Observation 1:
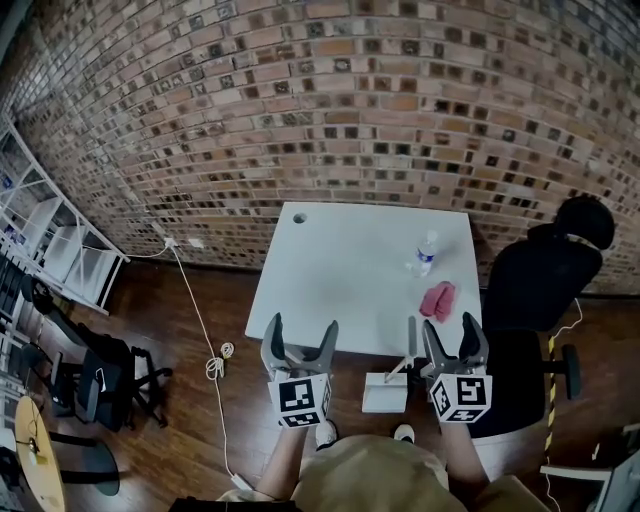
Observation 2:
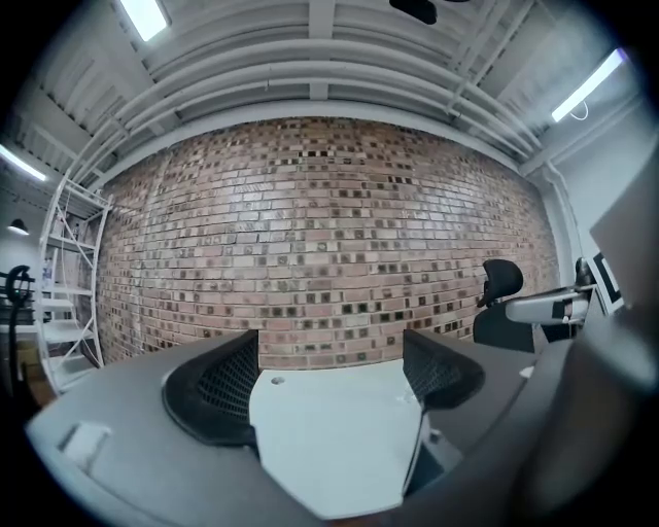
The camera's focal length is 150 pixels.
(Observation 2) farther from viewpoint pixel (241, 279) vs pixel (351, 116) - pixel (351, 116)
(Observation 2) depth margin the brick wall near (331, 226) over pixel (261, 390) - 30 cm
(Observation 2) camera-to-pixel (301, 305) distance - 67 cm
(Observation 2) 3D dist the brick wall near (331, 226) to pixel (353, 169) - 39 cm
